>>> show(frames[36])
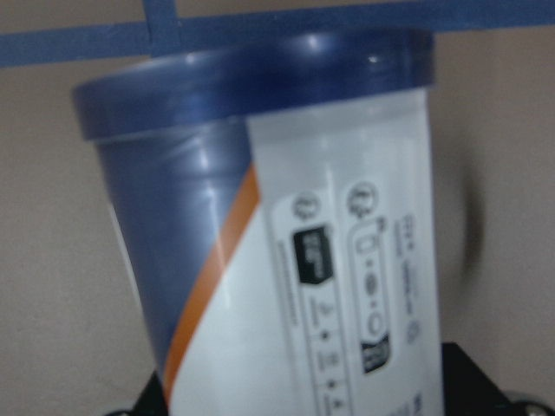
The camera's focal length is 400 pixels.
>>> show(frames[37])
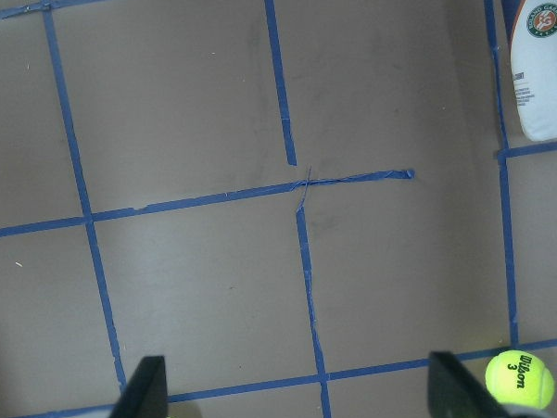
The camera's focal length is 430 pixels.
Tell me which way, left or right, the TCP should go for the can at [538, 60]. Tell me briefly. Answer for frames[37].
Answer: Should be right.
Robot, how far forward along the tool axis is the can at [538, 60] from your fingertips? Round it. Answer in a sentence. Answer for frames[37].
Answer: It's 29 cm.
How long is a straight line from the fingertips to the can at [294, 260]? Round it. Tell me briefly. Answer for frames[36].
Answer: Close to 10 cm.
